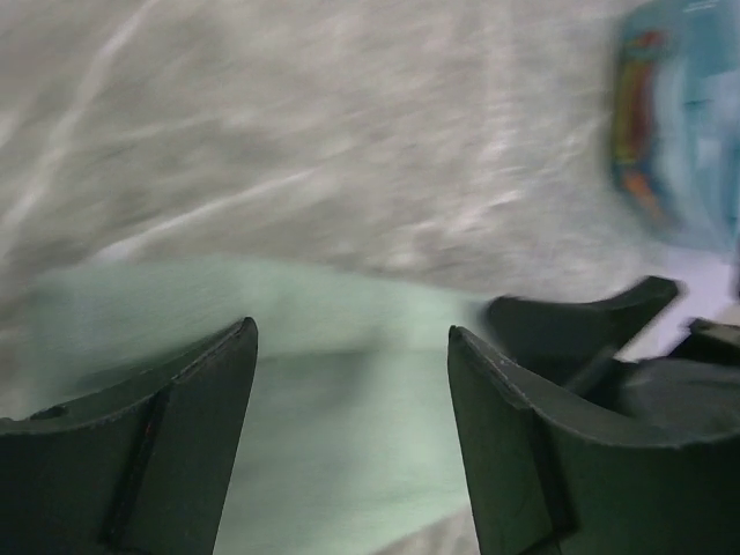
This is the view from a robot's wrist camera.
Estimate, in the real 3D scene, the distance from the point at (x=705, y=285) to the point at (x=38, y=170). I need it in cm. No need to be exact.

roughly 77 centimetres

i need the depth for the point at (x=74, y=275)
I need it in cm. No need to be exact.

roughly 13 centimetres

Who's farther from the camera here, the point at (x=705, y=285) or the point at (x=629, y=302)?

the point at (x=705, y=285)

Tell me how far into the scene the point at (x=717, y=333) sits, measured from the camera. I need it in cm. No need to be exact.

roughly 22 centimetres

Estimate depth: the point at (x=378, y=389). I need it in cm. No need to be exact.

roughly 23 centimetres

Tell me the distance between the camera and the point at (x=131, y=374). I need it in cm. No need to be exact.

roughly 14 centimetres

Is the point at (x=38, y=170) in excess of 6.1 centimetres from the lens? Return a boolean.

true

